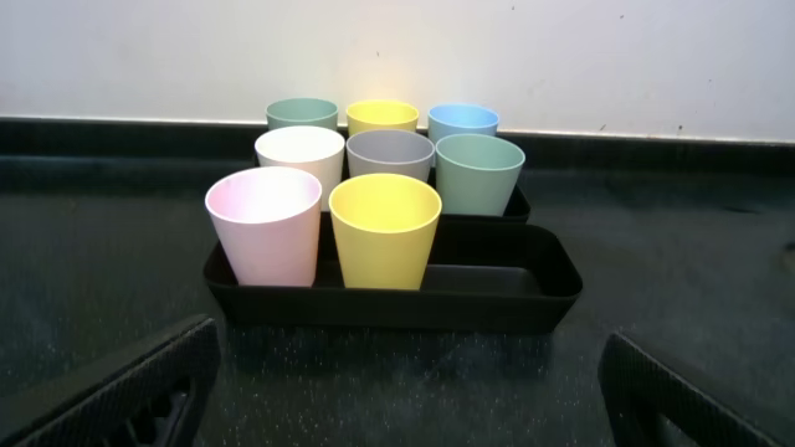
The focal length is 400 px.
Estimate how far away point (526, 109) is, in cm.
48.3
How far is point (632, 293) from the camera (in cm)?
33.4
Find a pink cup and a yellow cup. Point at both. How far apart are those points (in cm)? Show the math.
Pink cup: at (261, 200), depth: about 30.0 cm
Yellow cup: at (385, 205), depth: about 30.2 cm
Difference across the image: about 9.3 cm
Depth difference = 30.2 - 30.0 = 0.2 cm
Straight-line distance = sqrt(difference across the image^2 + depth difference^2) = sqrt(9.3^2 + 0.2^2) = 9.3 cm
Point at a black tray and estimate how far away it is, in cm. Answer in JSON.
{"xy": [503, 283], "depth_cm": 33.8}
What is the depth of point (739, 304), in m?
0.33
